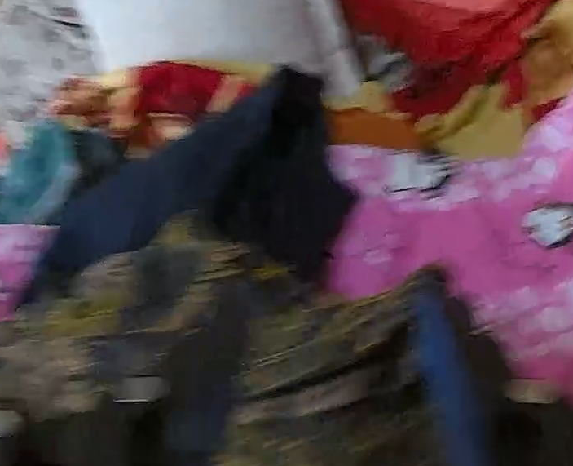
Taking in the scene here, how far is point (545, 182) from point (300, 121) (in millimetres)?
183

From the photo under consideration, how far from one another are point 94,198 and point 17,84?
66.4 centimetres

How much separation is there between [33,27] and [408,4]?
27.68 inches

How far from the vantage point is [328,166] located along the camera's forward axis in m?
0.347

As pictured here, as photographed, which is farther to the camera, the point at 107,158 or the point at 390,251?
the point at 107,158

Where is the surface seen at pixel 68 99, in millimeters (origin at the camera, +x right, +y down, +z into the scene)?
(-353, -202, 730)

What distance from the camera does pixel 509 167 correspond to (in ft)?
1.088

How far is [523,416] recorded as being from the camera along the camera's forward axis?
0.069 meters

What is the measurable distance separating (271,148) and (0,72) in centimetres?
81.7

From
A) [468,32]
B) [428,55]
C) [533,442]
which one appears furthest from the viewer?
[428,55]

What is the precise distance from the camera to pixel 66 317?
0.306m

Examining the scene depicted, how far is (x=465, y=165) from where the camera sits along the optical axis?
0.344m

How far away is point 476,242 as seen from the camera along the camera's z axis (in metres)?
0.301

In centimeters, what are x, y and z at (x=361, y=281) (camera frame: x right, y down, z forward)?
(4.5, 3.0, 30.2)

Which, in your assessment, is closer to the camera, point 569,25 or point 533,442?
point 533,442

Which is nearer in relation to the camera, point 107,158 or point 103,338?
point 103,338

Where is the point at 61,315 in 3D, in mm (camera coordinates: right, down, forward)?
(-151, 59, 310)

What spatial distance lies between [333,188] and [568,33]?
235mm

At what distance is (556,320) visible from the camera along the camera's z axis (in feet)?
0.784

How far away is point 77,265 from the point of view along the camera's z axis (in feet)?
1.152

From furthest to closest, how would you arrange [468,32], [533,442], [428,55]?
1. [428,55]
2. [468,32]
3. [533,442]

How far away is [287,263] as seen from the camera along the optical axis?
304mm

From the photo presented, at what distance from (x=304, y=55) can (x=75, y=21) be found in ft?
1.551
